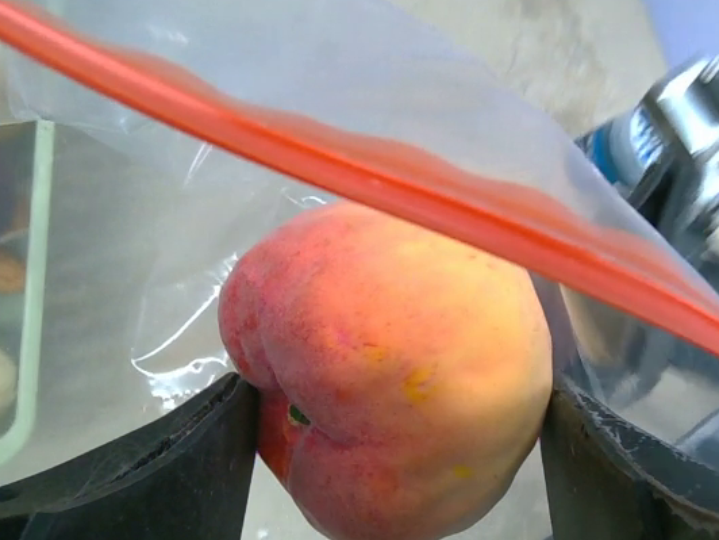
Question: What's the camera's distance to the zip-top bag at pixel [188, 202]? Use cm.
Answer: approximately 34.0 cm

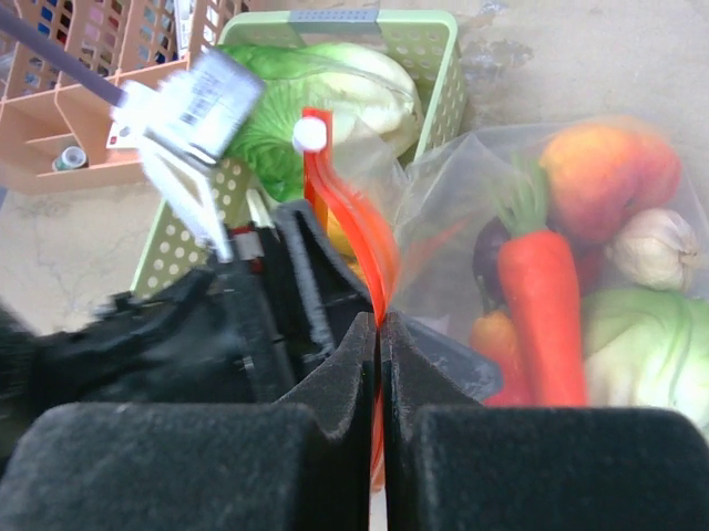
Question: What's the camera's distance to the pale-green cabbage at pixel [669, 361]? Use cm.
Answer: approximately 22.9 cm

